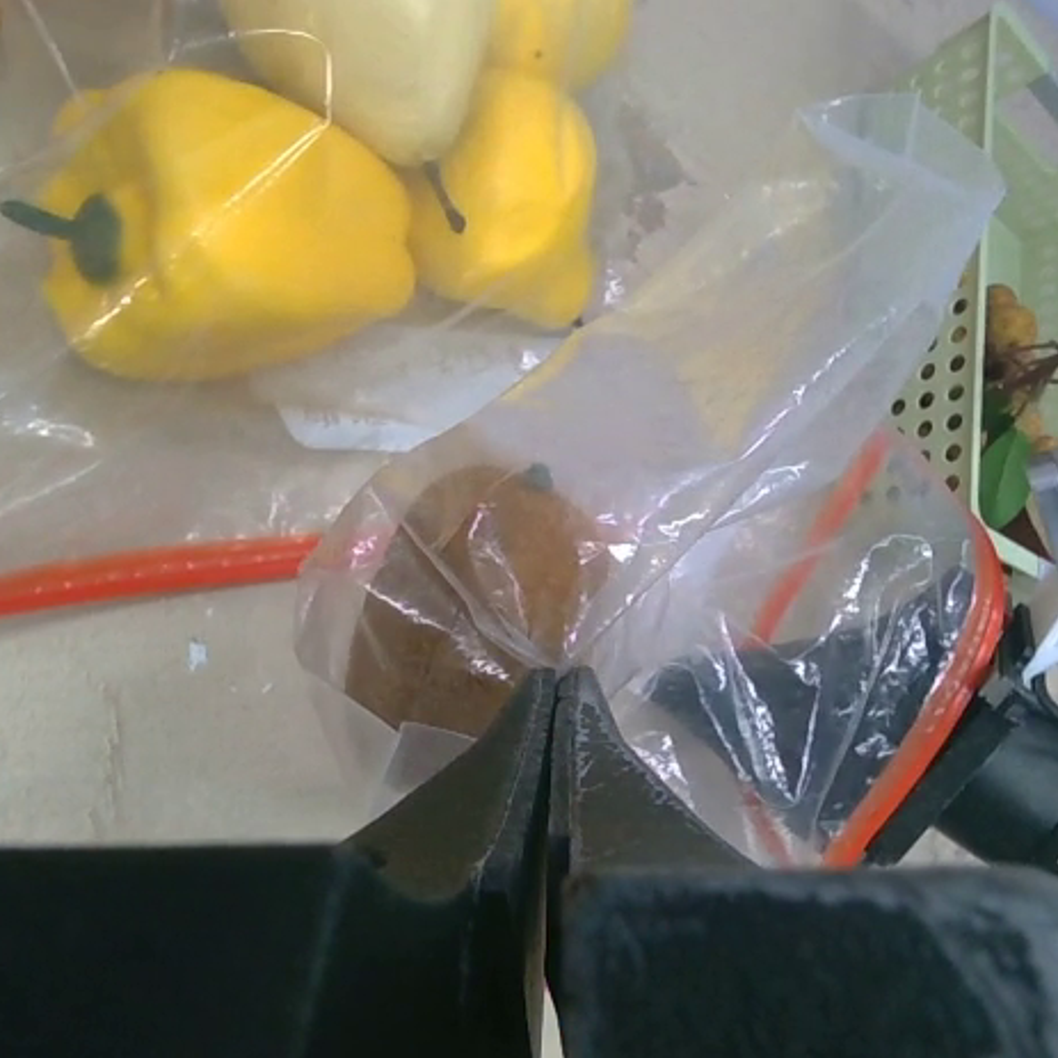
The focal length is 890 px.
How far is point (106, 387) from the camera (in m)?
0.243
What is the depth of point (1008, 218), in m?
0.602
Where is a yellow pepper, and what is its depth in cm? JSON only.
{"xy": [227, 229], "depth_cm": 20.3}
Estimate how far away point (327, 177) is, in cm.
22.6
